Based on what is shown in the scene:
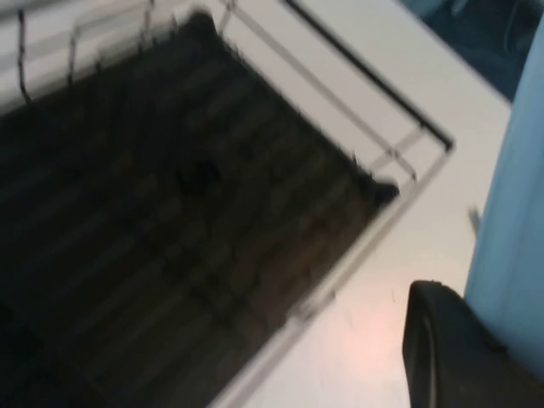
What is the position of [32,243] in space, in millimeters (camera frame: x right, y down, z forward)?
(-169, 24, 377)

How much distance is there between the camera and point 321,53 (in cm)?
62.5

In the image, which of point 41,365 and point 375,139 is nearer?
point 41,365

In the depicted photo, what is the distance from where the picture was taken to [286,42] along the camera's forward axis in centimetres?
61.4

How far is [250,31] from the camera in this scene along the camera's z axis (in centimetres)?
60.2

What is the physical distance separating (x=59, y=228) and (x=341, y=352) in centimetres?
24.6

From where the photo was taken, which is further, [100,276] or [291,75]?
[291,75]

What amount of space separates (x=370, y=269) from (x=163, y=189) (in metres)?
0.20

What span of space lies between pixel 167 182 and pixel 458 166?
1.132ft

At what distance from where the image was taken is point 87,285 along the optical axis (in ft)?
1.23

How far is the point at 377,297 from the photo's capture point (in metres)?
0.47

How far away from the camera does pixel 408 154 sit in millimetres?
585

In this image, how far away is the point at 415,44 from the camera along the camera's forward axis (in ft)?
2.28

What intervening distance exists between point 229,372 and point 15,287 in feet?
0.53

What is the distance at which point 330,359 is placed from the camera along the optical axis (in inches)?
16.89

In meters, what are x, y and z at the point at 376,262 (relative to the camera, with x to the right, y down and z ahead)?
(0.104, 0.049, 0.488)

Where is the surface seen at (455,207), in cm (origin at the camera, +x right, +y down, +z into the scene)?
(20.4, -0.3, 56.0)

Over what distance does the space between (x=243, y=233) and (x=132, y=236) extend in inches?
3.63

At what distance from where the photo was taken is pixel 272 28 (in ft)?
2.04

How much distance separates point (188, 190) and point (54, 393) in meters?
0.19
